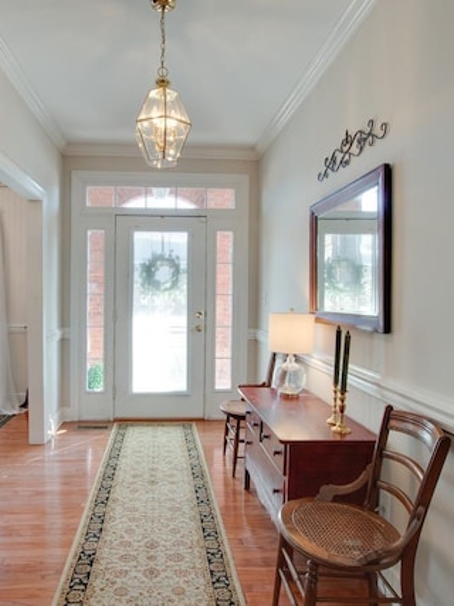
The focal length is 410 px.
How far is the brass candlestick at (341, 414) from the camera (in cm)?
194.7
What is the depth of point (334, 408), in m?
1.979
